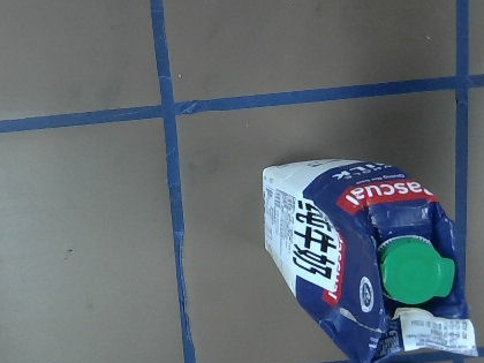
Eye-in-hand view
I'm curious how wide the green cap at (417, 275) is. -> 3.5 centimeters.
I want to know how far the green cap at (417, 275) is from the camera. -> 25.8 centimeters.
